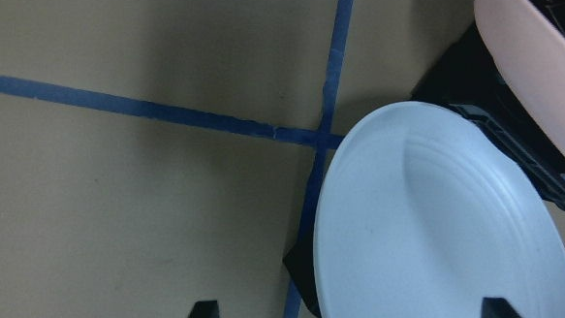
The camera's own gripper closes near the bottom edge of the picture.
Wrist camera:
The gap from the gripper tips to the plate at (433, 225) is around 13.6 centimetres.
